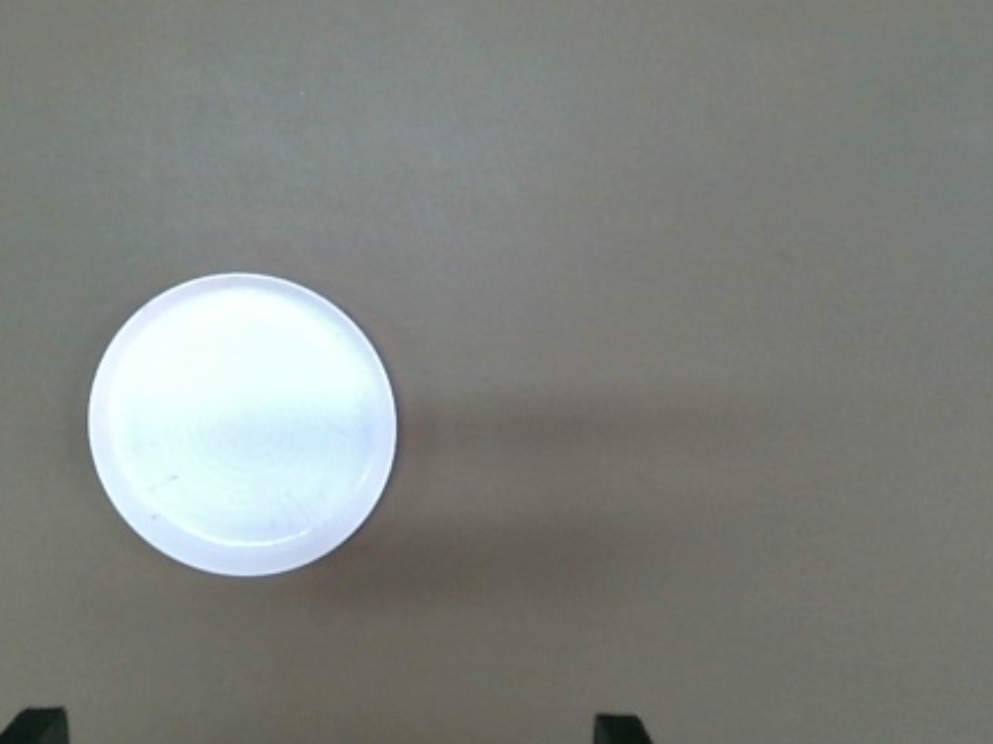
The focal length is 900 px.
What does the small white plate measure across?
0.184 m
The small white plate — depth?
0.548 m
